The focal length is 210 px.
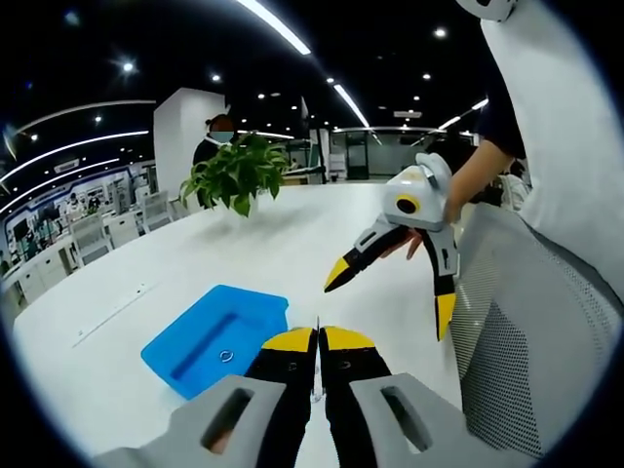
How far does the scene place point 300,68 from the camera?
9.249 feet

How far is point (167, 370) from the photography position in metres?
0.16

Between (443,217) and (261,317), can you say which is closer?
(443,217)

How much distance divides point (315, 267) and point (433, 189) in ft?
0.94

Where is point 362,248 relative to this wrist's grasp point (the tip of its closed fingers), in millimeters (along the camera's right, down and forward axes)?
(56, -41, 146)

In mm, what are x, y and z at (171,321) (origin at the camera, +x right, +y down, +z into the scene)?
(-242, 144, 257)

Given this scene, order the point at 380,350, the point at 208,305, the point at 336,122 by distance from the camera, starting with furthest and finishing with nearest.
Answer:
the point at 336,122
the point at 208,305
the point at 380,350

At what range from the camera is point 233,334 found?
24.3 centimetres

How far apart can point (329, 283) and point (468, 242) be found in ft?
0.84

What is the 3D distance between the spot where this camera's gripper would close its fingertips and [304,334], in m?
0.02

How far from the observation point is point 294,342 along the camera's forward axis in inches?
3.53

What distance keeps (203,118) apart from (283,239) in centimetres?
344.1

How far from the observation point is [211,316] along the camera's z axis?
0.813ft

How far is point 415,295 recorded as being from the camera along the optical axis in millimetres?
297

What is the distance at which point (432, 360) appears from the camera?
0.18 m

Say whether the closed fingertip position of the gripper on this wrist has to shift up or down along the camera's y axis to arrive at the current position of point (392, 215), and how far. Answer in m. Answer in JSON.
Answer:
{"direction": "up", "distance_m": 0.081}

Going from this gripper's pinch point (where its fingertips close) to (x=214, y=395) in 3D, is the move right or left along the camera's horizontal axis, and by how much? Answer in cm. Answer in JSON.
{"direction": "left", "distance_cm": 3.5}

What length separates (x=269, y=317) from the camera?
0.25 m

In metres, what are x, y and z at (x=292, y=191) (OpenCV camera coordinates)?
(-0.179, -0.330, 1.552)

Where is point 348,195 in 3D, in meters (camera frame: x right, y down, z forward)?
(0.190, -0.231, 1.190)

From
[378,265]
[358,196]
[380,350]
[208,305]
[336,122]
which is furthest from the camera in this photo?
[336,122]

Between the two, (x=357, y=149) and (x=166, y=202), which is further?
(x=357, y=149)

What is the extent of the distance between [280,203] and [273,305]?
923 millimetres

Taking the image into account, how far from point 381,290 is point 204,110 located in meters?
3.83

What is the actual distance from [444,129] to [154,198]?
669.3 cm

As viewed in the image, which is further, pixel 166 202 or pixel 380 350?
pixel 166 202

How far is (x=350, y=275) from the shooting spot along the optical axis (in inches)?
10.28
